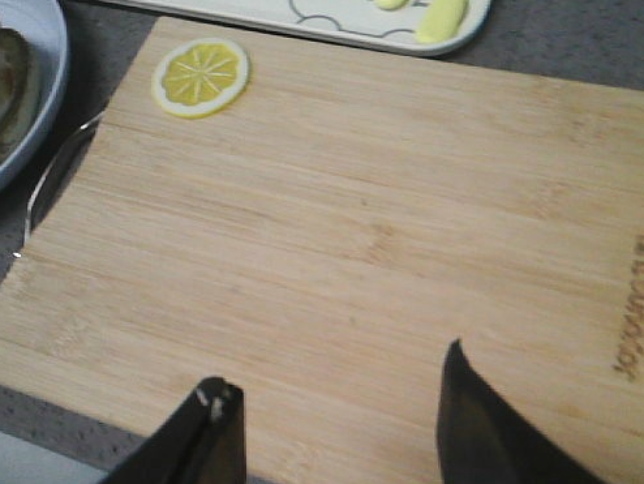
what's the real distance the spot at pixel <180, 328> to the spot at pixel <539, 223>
18.0 cm
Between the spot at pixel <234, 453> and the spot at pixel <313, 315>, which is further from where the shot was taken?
the spot at pixel <313, 315>
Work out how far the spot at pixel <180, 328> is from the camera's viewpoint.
31.3 cm
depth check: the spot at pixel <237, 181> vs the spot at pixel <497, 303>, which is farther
the spot at pixel <237, 181>
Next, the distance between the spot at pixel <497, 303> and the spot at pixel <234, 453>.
21.0 cm
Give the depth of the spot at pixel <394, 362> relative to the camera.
28.8 cm
